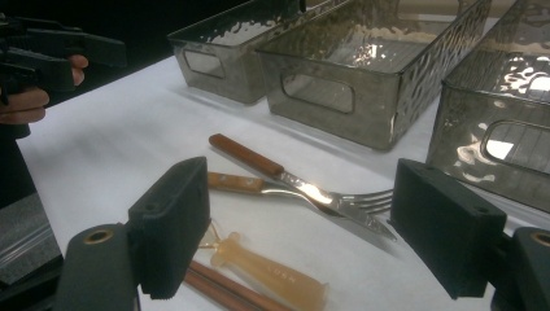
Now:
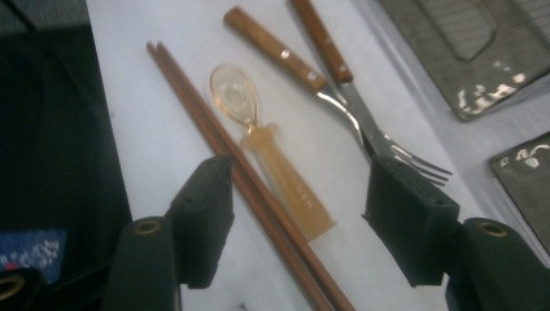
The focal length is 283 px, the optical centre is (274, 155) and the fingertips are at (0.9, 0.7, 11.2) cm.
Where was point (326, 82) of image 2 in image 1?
[263, 180]
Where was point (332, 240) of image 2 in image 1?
[335, 305]
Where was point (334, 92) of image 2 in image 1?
[273, 184]
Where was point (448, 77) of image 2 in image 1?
[355, 130]
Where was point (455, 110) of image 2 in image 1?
[375, 147]
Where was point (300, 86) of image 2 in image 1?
[243, 194]
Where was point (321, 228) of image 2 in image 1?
[315, 297]
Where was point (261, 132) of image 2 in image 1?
[225, 244]
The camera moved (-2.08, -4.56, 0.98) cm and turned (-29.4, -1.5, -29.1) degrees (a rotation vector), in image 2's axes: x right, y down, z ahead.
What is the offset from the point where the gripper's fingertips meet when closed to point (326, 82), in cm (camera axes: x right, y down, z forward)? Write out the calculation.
Match in image 1: (263, 180)
Lens distortion: small
Corrected for the turn = (263, 180) rotated by (29.4, 1.5, 29.1) degrees = (297, 26)
Parallax in y = 26 - 82 = -56 px
Pixels from centre = 26 - 155 = -129 px
Depth = (focal length × move down - pixels from centre × move ahead) / parallax = (283 × (-4.56) - (-129) × 0.98) / (-56) = (-1290.48 - (-126.42)) / (-56) = -1164.06 / (-56) = 20.8 cm
Right of the camera = (x - centre x) × depth / focal length = (326 - 274) × 20.8 / 283 = 3.8 cm
Down from the camera = (y - centre y) × depth / focal length = (82 - 155) × 20.8 / 283 = -5.4 cm
Offset = (right, down, depth) - fingertips = (3.8, -5.4, 20.8) - (0.9, 0.7, 11.2) = (2.9, -6.1, 9.6) cm
If I closed now, would that point be between the fingertips? no
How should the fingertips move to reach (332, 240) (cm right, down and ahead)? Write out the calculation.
Match in image 1: (335, 305)
Lens distortion: small
Corrected for the turn = (335, 305) rotated by (29.4, 1.5, 29.1) degrees = (297, 164)
Parallax in y = 164 - 240 = -76 px
Pixels from centre = 164 - 155 = 9 px
Depth = (focal length × move down - pixels from centre × move ahead) / parallax = (283 × (-4.56) - 9 × 0.98) / (-76) = (-1290.48 - 8.82) / (-76) = -1299.3 / (-76) = 17.1 cm
Right of the camera = (x - centre x) × depth / focal length = (332 - 274) × 17.1 / 283 = 3.5 cm
Down from the camera = (y - centre y) × depth / focal length = (240 - 155) × 17.1 / 283 = 5.1 cm
Offset = (right, down, depth) - fingertips = (3.5, 5.1, 17.1) - (0.9, 0.7, 11.2) = (2.6, 4.4, 5.9) cm
If I closed now, would that point be between the fingertips? no
